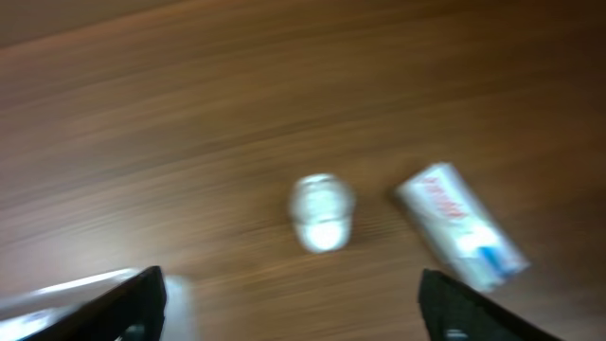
Question: Moving the small white box near (461, 237) the greatest distance sideways to touch a side border, which border, left or right, would it touch? Format: JSON
Answer: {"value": "left"}

Question: To hold on to the small white box near (461, 237) for as long as possible while panning, which way should the camera go, left or right? Format: JSON
Answer: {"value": "right"}

